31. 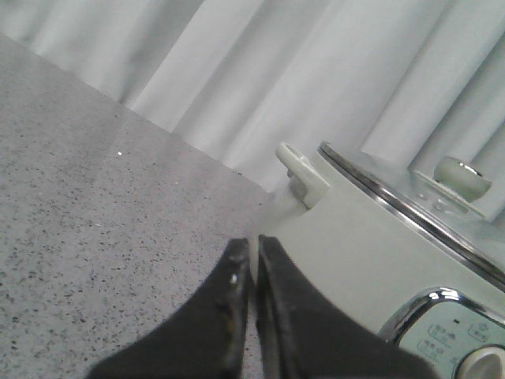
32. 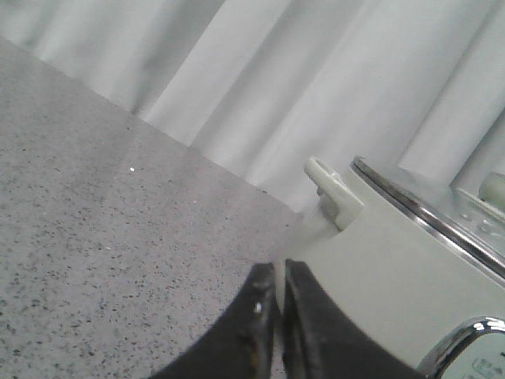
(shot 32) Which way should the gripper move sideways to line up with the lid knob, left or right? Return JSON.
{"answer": "right"}
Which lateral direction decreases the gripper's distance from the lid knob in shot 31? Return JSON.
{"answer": "right"}
